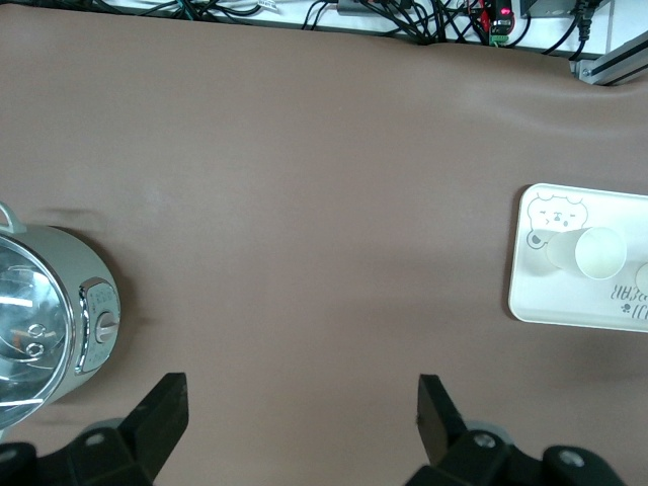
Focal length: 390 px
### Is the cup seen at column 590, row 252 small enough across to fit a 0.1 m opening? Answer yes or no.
Yes

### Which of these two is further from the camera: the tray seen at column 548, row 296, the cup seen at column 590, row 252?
tray

